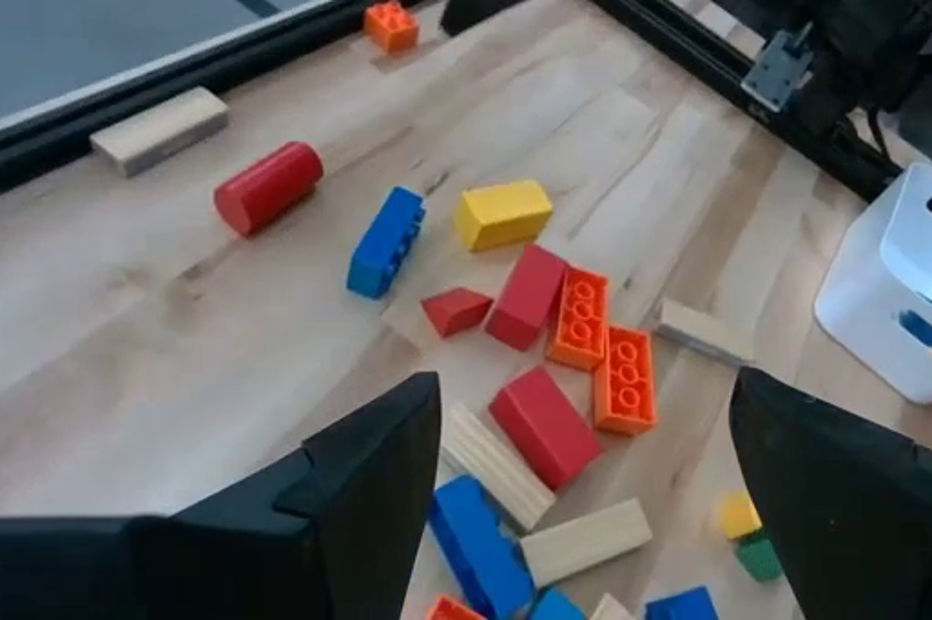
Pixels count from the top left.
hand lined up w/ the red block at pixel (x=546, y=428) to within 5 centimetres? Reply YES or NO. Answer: NO
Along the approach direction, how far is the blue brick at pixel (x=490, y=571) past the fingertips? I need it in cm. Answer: 11.3 centimetres
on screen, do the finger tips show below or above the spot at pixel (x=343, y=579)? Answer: above
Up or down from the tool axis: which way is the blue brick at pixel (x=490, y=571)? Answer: down
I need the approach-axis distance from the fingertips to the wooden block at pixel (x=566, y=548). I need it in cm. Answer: 14.4 centimetres
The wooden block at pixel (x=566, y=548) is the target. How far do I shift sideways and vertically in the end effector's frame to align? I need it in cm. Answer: right by 0.8 centimetres, then down by 16.9 centimetres
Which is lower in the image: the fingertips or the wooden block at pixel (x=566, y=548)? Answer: the wooden block at pixel (x=566, y=548)
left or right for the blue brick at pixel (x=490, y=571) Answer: left
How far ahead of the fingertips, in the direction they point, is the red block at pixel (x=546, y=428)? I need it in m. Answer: 0.179 metres
